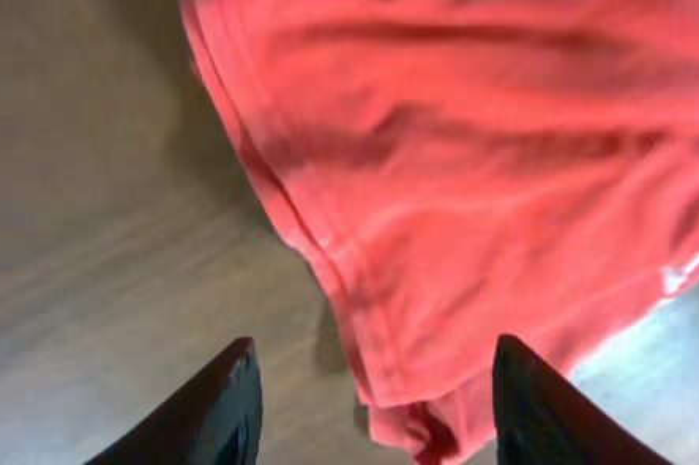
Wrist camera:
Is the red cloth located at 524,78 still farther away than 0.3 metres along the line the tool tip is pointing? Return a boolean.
False
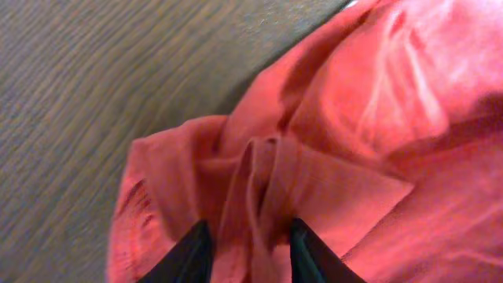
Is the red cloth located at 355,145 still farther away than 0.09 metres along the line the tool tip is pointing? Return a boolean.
False
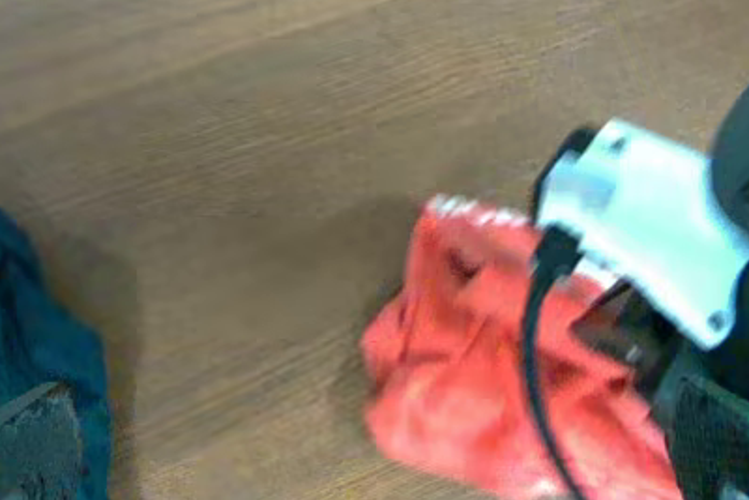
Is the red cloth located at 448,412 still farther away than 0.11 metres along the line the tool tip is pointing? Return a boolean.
True
